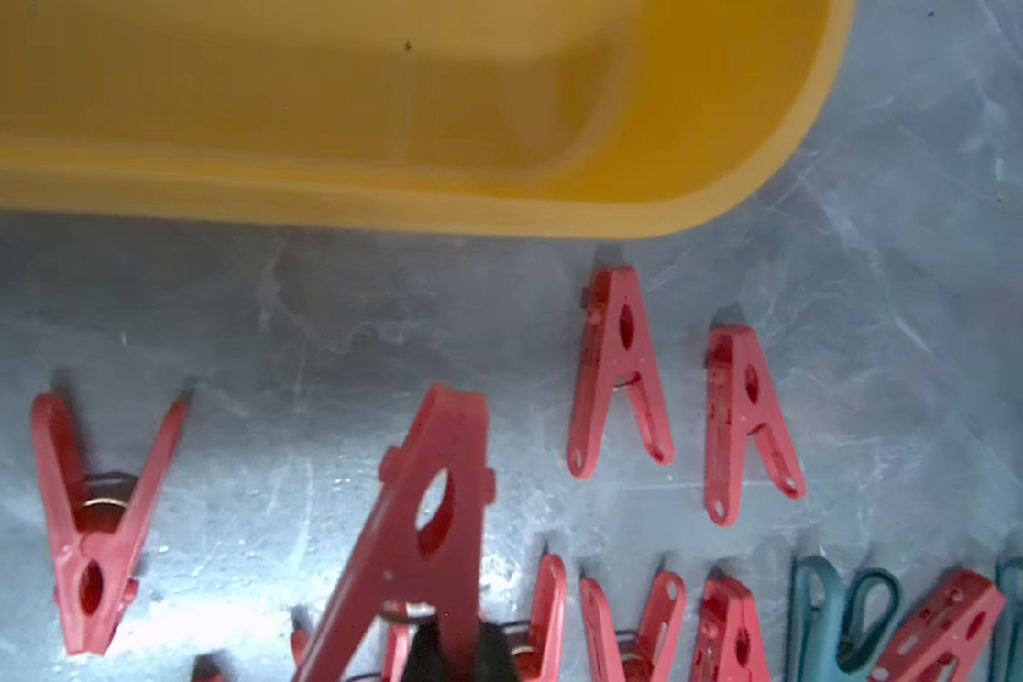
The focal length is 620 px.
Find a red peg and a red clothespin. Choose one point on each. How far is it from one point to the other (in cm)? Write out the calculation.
Red peg: pixel (743, 391), depth ~ 18.5 cm
Red clothespin: pixel (939, 643), depth ~ 21.1 cm
Offset across the image ~ 11.6 cm
Depth offset = 21.1 - 18.5 = 2.6 cm
Straight-line distance = sqrt(offset across the image**2 + depth offset**2) = sqrt(11.6**2 + 2.6**2) = 11.9 cm
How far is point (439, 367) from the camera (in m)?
0.17
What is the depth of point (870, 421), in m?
0.21
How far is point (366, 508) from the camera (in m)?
0.17
